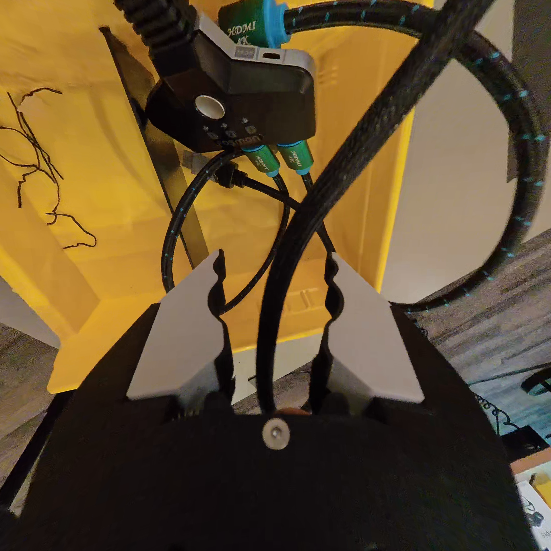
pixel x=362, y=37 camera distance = 13.6 cm.
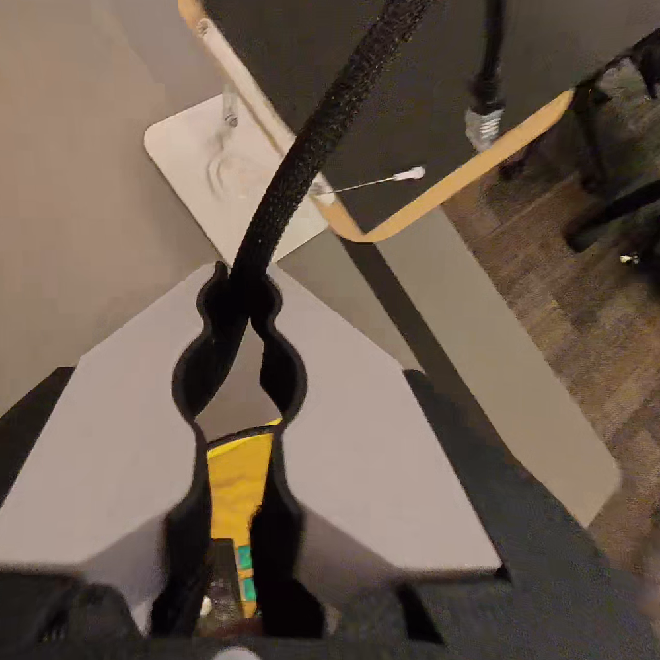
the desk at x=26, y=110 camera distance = 55.5 cm.
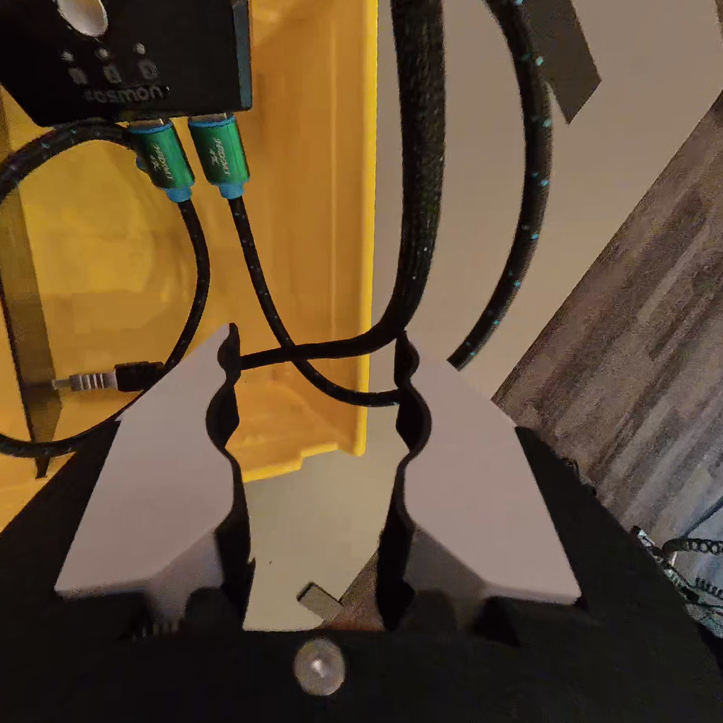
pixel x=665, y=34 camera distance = 40.4 cm.
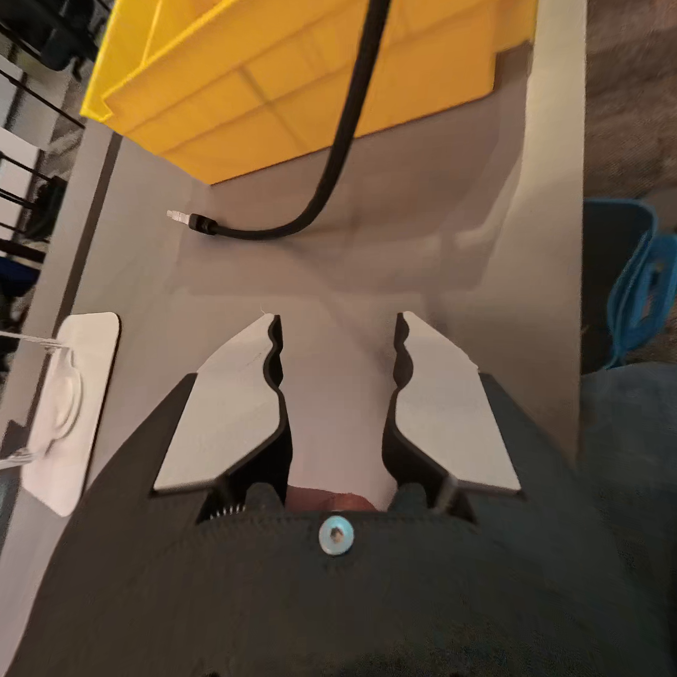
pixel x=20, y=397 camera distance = 43.7 cm.
